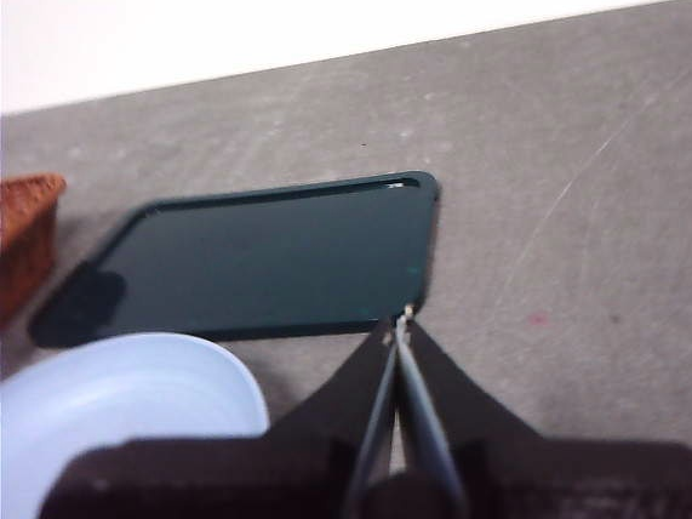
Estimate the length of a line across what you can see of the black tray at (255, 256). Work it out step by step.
Actual span ≈ 27.1 cm
Edge pixels: (55, 290), (432, 247)
Apparent span = √((432 − 55)² + (290 − 247)²) = 379 px
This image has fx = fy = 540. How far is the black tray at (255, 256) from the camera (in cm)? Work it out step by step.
Distance from the camera = focal length × actual span / apparent span = 540 × 27.1 / 379 = 38.6 cm
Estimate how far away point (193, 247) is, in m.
0.406
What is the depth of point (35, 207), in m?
0.383
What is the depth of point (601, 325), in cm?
27.3
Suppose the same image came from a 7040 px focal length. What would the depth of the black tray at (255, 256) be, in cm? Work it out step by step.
Distance from the camera = focal length × actual span / apparent span = 7040 × 27.1 / 379 = 503.4 cm
